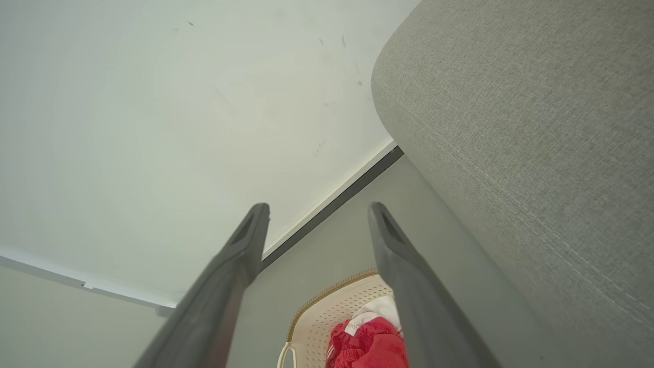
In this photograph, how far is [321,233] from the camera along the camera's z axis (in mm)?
864

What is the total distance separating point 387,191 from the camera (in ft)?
2.40

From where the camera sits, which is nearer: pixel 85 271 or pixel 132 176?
pixel 132 176

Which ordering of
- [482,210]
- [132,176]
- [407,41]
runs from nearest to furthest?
[482,210], [407,41], [132,176]

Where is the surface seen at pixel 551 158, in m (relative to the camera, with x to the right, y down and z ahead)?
(0.148, -0.030, 0.158)

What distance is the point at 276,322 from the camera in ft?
2.71

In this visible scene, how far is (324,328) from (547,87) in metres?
0.58

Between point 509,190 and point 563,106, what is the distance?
0.07 m

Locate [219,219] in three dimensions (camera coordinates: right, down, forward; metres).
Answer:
(-0.346, 0.049, 0.805)

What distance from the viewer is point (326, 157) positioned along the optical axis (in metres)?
0.71

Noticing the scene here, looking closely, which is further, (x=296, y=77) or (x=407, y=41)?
(x=296, y=77)

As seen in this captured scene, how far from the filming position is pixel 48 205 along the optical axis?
661mm

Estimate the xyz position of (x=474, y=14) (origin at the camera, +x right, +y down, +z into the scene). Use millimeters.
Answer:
(154, -198, 249)

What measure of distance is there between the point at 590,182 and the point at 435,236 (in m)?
0.45

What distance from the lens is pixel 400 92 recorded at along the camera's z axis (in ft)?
1.08

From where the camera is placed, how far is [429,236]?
0.57 metres

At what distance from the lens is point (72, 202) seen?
67.1 cm

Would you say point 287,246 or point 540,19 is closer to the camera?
point 540,19

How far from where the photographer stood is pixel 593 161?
5.43 inches

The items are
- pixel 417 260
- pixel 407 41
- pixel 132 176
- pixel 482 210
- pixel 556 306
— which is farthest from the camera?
pixel 132 176

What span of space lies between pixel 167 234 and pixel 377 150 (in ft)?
2.39

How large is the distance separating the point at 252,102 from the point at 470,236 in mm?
567
